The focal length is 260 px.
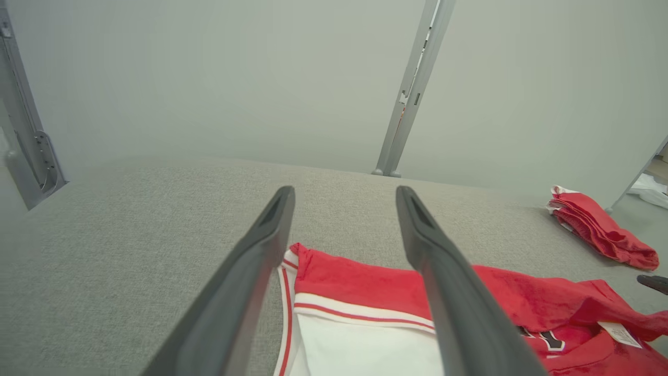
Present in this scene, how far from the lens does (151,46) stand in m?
0.607

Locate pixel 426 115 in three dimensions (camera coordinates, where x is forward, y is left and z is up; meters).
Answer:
(0.775, -0.284, 0.196)

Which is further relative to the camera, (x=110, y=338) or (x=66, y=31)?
(x=66, y=31)

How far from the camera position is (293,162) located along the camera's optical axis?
0.806 metres

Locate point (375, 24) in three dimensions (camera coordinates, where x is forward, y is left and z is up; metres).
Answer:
(0.636, -0.105, 0.391)

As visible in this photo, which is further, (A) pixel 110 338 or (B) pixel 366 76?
(B) pixel 366 76

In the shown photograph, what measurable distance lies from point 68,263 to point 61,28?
669mm

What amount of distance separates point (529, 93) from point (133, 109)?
3.779 feet

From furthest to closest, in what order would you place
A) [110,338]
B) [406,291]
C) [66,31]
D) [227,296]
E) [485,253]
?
[66,31] > [485,253] > [406,291] > [110,338] > [227,296]

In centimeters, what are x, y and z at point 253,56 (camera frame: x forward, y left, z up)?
(64.5, 20.6, 31.6)

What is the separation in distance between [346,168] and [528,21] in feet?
2.120

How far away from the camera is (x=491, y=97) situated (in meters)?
0.759

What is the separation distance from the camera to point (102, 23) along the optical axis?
568 millimetres

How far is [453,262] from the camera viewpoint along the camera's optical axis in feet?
0.227

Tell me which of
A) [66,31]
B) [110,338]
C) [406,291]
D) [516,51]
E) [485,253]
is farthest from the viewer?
[516,51]

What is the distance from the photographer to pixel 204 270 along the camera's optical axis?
25.8 cm

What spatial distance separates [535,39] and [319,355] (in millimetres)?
920

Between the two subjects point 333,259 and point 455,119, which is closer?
point 333,259

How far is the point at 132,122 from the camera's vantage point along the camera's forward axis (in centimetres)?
69.4

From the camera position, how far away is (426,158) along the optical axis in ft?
2.781

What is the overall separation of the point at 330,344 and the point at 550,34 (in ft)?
3.085

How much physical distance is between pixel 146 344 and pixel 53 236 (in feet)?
0.619

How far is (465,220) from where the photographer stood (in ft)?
1.391
